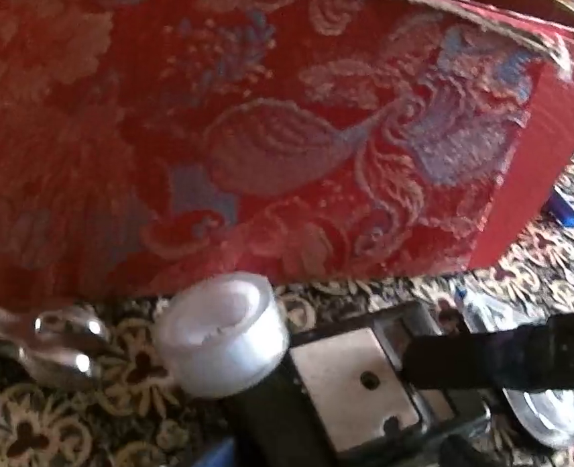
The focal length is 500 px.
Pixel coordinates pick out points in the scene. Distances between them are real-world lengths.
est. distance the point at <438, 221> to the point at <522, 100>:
60 mm
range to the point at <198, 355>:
141 mm
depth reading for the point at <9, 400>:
147 mm
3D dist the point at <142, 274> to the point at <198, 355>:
45 mm
